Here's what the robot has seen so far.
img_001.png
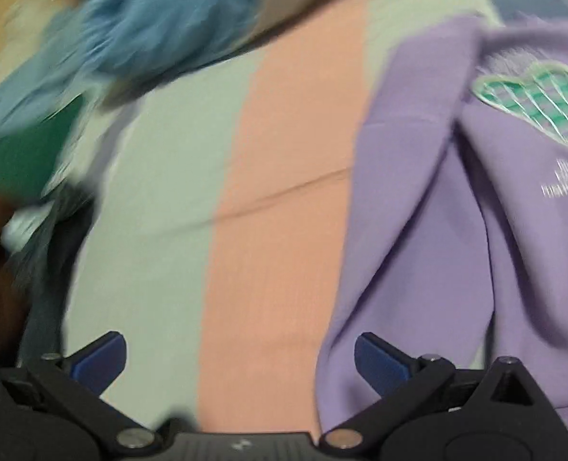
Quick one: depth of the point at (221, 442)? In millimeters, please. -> about 58mm
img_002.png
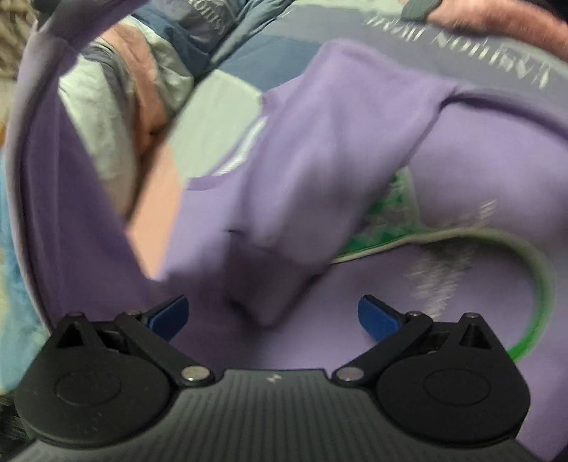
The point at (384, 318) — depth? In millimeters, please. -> about 108mm
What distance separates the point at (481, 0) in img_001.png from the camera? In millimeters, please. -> about 251mm
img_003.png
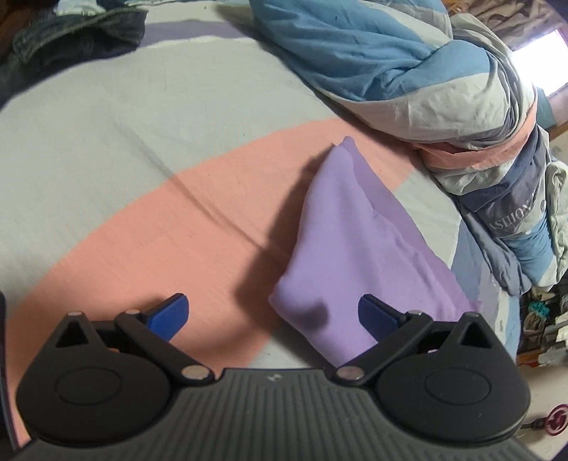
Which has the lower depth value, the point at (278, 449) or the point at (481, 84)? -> the point at (278, 449)
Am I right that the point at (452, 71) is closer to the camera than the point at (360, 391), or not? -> no
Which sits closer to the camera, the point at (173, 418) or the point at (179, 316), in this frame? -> the point at (173, 418)
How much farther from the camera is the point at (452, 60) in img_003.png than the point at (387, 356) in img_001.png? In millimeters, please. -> 194mm
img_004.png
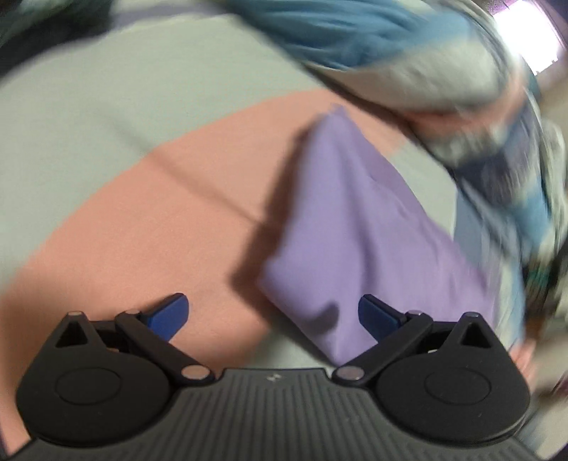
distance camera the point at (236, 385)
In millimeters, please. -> about 57mm
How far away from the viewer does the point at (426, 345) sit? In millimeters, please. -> about 84mm
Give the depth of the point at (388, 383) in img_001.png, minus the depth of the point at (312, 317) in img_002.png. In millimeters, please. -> -75mm
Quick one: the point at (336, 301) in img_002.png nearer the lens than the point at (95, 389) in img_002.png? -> no
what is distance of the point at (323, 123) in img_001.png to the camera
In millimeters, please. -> about 245mm
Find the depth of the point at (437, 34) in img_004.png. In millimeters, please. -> about 276mm
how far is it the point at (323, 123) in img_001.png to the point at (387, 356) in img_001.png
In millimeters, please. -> about 179mm
